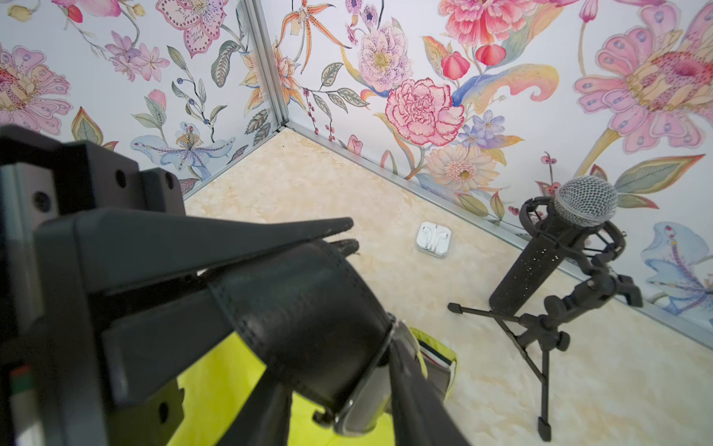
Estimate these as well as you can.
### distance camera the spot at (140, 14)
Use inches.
About 17.8 in.

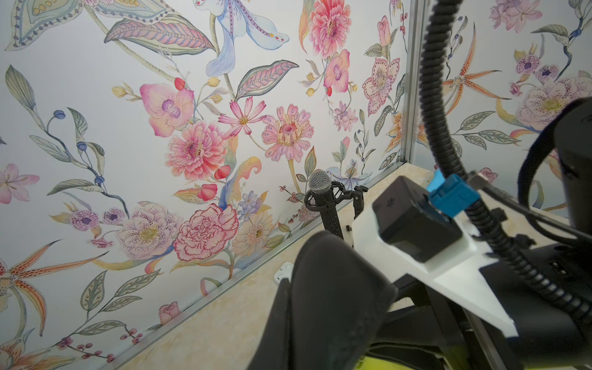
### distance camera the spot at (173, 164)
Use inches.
About 16.1 in.

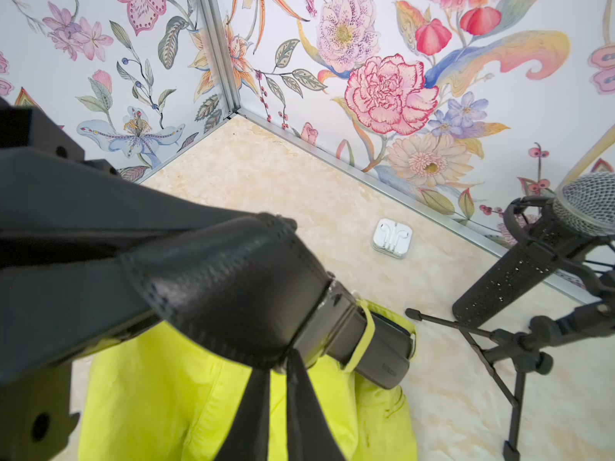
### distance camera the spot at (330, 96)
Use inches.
About 20.1 in.

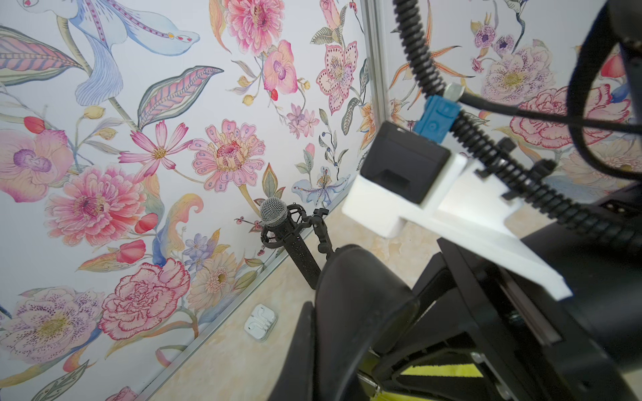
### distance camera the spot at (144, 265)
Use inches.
About 16.0 in.

